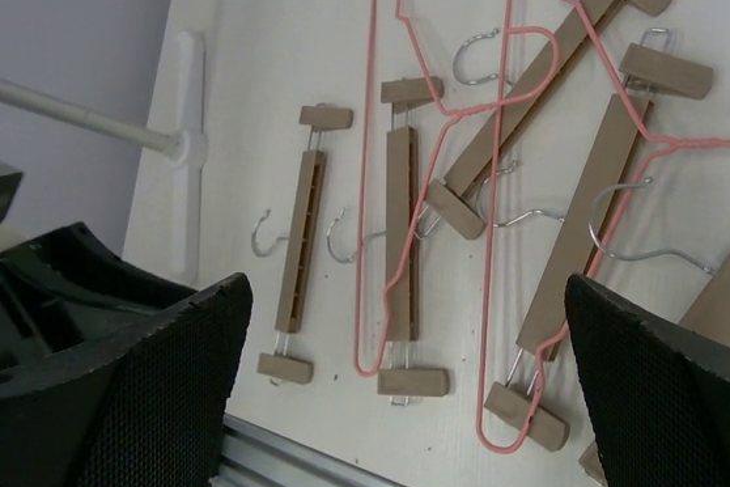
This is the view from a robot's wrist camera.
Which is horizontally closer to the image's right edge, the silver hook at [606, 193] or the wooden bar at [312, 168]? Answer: the silver hook
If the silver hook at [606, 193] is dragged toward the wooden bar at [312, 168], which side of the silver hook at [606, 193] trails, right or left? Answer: right
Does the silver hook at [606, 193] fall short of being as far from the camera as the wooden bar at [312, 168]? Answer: yes
